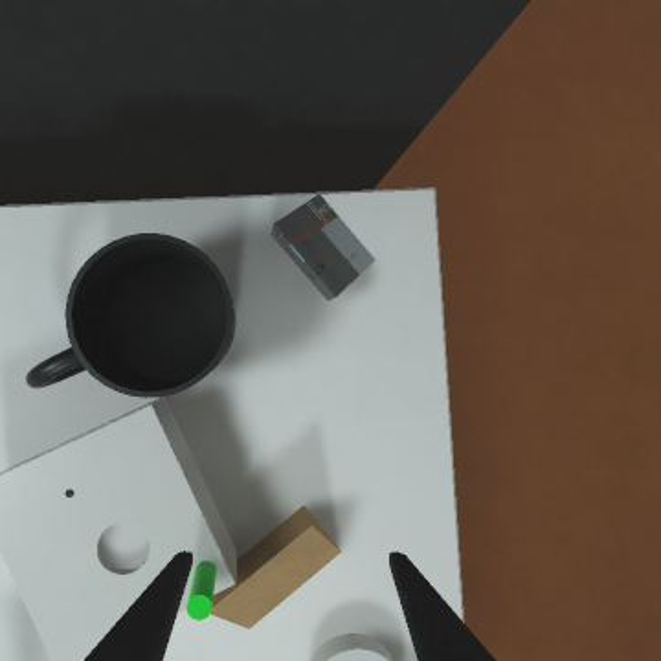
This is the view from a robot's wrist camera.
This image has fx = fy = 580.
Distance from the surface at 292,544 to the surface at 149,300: 16.6 centimetres
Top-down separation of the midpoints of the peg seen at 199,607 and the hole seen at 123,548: 4.5 centimetres
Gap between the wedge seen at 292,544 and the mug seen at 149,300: 10.2 centimetres
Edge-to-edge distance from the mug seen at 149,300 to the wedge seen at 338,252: 4.3 centimetres
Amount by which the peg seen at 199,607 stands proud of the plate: 4.2 centimetres
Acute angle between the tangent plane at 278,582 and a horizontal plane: 47 deg
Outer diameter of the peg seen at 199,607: 1.2 centimetres
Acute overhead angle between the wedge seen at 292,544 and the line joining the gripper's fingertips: 39 deg
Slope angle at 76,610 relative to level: 0 deg
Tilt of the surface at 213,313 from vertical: 90 deg
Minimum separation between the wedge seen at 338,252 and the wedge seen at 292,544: 12.9 centimetres
